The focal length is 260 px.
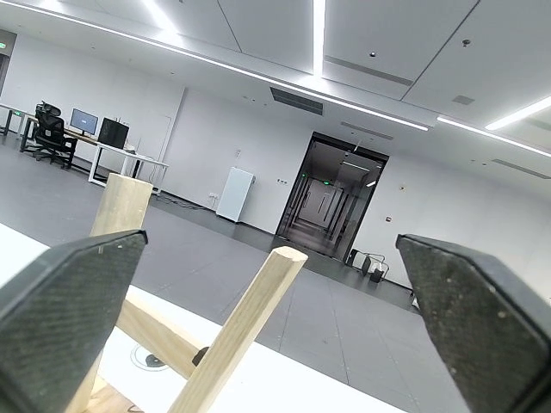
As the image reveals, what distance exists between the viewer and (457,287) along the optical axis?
6.4 cm

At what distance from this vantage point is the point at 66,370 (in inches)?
2.33

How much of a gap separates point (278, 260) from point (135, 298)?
0.433 feet

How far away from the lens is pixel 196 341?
20.1cm

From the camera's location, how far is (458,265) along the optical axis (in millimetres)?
64

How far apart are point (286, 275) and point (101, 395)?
0.821 feet

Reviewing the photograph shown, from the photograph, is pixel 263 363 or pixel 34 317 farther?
pixel 263 363

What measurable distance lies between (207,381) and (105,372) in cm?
20.9

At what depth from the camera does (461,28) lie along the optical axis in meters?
2.068

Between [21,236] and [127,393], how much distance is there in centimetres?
44.8

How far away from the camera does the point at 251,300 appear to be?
0.172 meters

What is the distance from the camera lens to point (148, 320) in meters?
0.206

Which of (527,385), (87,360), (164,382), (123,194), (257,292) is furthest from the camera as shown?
(164,382)

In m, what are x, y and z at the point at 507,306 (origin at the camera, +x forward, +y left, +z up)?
(0.051, -0.046, -0.017)

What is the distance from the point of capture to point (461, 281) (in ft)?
0.206

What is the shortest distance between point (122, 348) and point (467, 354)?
401 mm

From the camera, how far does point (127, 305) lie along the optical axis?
0.692 feet

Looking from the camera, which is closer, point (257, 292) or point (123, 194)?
point (257, 292)

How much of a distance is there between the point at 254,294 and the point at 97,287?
11.3 cm

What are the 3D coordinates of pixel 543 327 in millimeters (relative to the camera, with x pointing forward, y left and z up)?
(45, -48, -19)

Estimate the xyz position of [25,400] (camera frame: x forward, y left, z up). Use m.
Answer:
(0.049, 0.048, -0.035)

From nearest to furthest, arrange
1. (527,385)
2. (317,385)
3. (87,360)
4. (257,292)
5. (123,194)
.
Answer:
1. (527,385)
2. (87,360)
3. (257,292)
4. (123,194)
5. (317,385)

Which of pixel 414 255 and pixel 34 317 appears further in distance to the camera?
pixel 414 255
